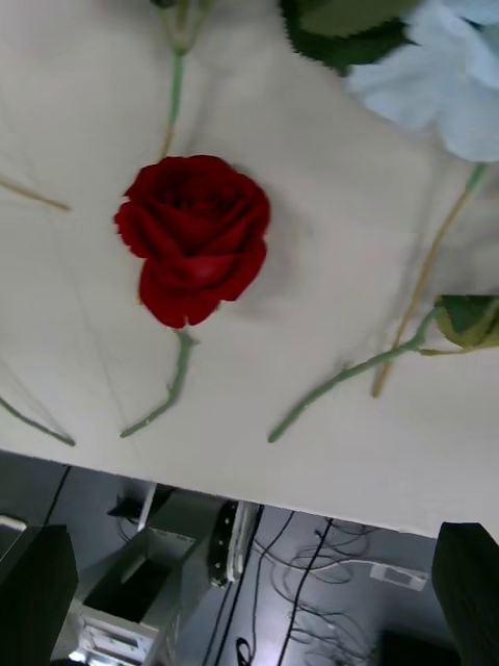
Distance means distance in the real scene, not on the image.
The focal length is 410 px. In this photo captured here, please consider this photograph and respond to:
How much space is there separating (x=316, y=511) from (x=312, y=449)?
0.294 feet

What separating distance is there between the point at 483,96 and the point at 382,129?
0.148 ft

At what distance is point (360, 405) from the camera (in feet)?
1.00

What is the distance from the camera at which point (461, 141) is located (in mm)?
197

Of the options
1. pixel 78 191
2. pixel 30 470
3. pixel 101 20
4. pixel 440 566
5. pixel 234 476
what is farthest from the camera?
pixel 30 470

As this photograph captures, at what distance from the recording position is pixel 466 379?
0.27m

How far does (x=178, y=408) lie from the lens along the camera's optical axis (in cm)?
37.3

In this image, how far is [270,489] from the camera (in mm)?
399

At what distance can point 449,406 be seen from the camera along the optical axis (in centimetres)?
28.3

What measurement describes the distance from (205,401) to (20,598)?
277 millimetres

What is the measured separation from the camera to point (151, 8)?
0.20 m

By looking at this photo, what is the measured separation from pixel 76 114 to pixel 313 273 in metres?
0.17

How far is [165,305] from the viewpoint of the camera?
8.96 inches

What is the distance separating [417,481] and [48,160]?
0.37 meters

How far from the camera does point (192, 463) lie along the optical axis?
16.34 inches

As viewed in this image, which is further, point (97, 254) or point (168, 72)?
point (97, 254)

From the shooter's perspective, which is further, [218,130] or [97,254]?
[97,254]

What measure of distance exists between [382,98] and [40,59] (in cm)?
19.6

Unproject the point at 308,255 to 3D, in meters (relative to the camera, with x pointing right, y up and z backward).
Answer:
(0.040, 0.049, -0.253)

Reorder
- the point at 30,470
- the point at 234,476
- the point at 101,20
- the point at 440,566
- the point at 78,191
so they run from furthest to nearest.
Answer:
the point at 30,470 > the point at 234,476 > the point at 78,191 > the point at 101,20 > the point at 440,566

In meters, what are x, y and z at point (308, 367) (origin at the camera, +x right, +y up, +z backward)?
(0.047, -0.025, -0.302)

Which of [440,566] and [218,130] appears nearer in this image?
[440,566]

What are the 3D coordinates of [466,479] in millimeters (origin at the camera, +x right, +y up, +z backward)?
(173, -113, -316)
